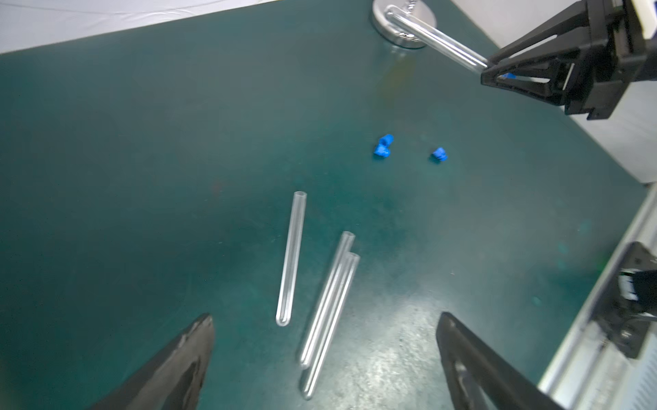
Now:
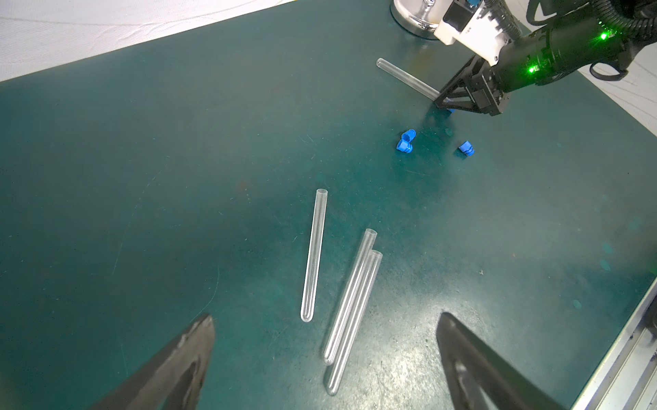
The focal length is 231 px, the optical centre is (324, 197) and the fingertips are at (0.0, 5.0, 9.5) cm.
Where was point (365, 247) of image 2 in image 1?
[343, 249]
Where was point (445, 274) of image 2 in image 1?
[419, 275]
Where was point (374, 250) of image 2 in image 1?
[351, 253]
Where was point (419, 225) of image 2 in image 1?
[395, 228]
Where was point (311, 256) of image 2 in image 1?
[288, 259]
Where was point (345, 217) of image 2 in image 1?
[323, 220]
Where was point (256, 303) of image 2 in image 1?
[231, 308]
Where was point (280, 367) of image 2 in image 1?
[255, 373]
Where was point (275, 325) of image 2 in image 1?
[250, 331]
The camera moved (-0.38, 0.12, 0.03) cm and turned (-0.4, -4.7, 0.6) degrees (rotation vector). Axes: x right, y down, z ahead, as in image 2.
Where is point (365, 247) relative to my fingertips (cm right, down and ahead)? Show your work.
Same point in image 1: (343, 249)
Lens distortion: small
Without the rotation = (343, 249) rotated by (0.4, 4.7, -0.6) degrees = (363, 248)
Disparity in x = 363 - 365 = -2 px, too small to triangulate
Depth by eye ~ 29.9 cm
Right of the camera ~ 5.3 cm
Down from the camera ~ 6.0 cm
Offset = (right, down, depth) - fingertips = (5.3, 6.0, 29.9) - (0.0, 5.0, 9.5) = (5.3, 1.0, 20.4) cm
Would the fingertips close on that exact spot? no
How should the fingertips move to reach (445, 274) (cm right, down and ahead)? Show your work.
Same point in image 1: (419, 275)
Lens distortion: small
Without the rotation = (419, 275) rotated by (0.4, 4.7, -0.6) degrees = (443, 275)
Disparity in x = 443 - 445 = -2 px, too small to triangulate
Depth by eye ~ 30.3 cm
Right of the camera ~ 15.9 cm
Down from the camera ~ 9.5 cm
Offset = (right, down, depth) - fingertips = (15.9, 9.5, 30.3) - (0.0, 5.0, 9.5) = (15.9, 4.5, 20.8) cm
Would the fingertips close on that exact spot? no
